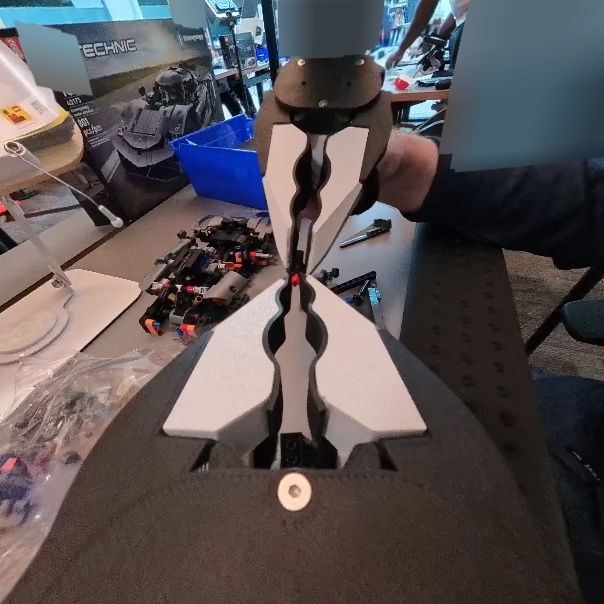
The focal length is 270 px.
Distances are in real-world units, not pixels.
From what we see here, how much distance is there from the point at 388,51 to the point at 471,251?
111.13 inches

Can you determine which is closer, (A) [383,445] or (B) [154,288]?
(A) [383,445]

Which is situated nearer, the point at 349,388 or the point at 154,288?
the point at 349,388

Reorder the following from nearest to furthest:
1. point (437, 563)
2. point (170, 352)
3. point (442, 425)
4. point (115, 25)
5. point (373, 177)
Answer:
1. point (437, 563)
2. point (442, 425)
3. point (373, 177)
4. point (170, 352)
5. point (115, 25)

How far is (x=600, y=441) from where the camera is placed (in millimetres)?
264

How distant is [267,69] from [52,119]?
3.732 meters

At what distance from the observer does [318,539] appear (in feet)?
0.141

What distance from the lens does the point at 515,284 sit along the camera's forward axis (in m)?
1.289

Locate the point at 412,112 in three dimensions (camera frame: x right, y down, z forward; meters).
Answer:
(1.039, -1.791, 2.582)

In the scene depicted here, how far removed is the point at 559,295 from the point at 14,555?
170.6 centimetres

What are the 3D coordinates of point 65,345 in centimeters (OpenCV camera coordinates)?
(-26.8, 5.0, 29.5)

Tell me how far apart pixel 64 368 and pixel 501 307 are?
16.79 inches

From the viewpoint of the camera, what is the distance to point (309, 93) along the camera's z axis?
0.595 ft

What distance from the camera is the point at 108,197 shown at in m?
0.475

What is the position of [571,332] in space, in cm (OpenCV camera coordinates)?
(36.5, 4.2, 37.1)

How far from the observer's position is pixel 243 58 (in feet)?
8.673

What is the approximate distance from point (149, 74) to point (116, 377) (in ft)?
1.800

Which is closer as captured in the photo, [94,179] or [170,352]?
[170,352]

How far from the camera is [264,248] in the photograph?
37.9cm

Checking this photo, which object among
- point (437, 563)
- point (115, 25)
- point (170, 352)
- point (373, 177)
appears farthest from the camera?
point (115, 25)

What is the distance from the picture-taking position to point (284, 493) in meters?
0.050

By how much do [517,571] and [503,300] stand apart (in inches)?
11.06

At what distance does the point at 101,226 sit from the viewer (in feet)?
1.668
